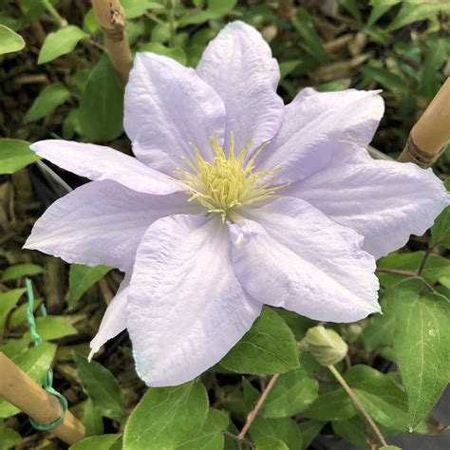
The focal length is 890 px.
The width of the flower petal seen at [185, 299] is 4 centimeters.
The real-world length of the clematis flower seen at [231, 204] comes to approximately 15 centimeters.
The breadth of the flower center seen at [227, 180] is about 4 centimeters.
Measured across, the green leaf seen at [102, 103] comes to 2 centimeters.
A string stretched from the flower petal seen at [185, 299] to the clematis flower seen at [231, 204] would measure 5 centimeters.
